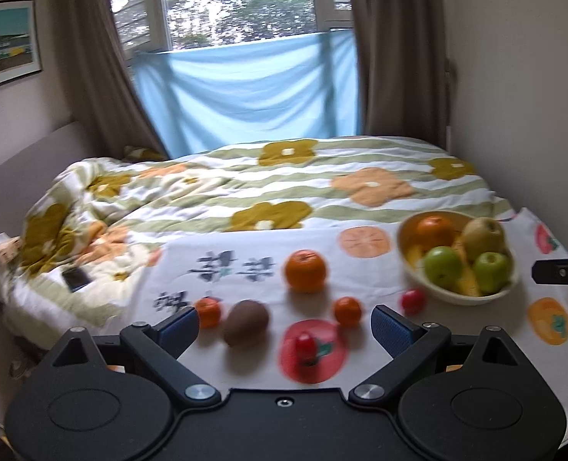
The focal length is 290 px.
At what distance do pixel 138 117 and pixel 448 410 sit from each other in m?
1.843

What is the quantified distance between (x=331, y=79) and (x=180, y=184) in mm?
1045

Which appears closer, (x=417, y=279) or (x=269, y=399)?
(x=269, y=399)

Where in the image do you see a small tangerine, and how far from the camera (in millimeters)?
(208, 311), 324 millimeters

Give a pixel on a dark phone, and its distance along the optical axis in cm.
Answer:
(75,278), 72.7 cm

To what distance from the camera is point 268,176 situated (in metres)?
1.120

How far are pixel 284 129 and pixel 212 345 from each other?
1527mm

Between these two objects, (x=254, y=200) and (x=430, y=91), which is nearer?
(x=254, y=200)

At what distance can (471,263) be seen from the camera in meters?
0.358

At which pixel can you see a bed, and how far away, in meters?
[289,185], 1.021 meters

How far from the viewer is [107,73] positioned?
4.119 feet

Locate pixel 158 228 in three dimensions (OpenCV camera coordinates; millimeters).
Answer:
(-436, -9, 929)

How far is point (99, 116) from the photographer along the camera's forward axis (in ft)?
4.629

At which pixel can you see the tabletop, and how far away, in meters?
(251,285), 0.390 meters

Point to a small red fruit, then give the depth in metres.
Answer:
(413,302), 0.307 metres

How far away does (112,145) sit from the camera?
1.549m

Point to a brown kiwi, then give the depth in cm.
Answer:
[246,322], 30.0 cm

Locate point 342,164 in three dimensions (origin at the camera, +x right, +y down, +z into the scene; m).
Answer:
(0.237, -0.268, 1.122)

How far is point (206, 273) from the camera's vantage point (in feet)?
1.377

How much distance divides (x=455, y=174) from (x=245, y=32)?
51.74 inches

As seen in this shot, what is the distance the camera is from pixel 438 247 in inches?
13.02

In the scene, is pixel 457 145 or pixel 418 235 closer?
pixel 418 235

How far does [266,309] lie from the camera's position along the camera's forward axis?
0.320 metres
